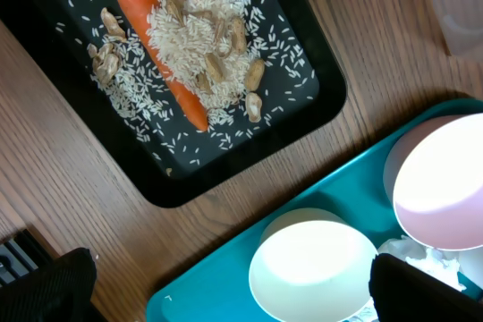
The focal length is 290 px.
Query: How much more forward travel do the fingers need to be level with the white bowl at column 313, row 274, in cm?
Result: 15.4
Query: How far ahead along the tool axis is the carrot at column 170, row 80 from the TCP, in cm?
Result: 16.3
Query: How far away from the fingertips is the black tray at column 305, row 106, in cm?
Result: 19.2
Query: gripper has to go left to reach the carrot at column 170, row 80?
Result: yep
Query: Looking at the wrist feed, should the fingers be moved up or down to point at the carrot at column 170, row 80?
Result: up
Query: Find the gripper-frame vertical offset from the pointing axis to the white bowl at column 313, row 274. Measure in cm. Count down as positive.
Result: +17.2
